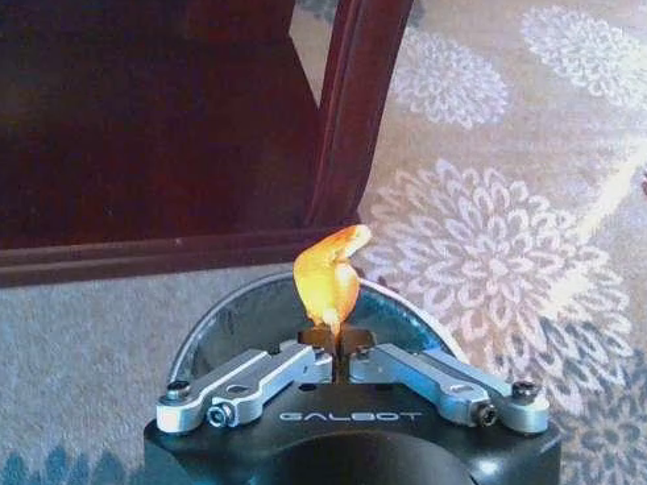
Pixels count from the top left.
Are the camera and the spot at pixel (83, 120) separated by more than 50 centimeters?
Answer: yes
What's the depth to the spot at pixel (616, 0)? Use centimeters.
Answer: 159.1
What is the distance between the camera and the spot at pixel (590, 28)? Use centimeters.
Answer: 142.5
